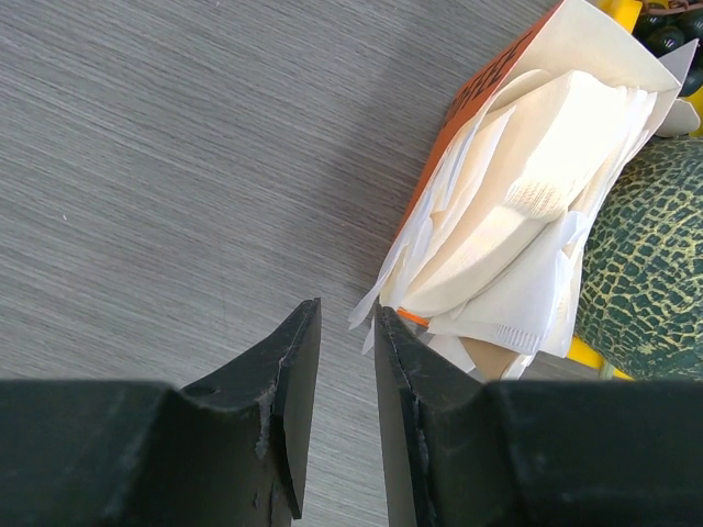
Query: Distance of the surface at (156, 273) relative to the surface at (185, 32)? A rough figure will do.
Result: 14 cm.
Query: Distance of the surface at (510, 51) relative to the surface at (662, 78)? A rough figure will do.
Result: 6 cm.
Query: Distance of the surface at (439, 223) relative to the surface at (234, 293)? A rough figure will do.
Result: 14 cm.
